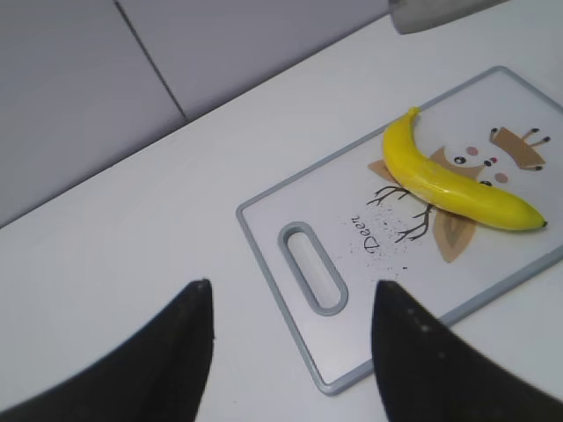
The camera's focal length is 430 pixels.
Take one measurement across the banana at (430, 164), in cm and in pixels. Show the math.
Physical span ~ 17.0 cm
Edges: (387, 127), (505, 229)
Span in the image = sqrt((505 - 387)**2 + (229 - 127)**2) = 156 px
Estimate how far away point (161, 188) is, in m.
0.586
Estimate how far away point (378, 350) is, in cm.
11.2
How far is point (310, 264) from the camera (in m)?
0.457
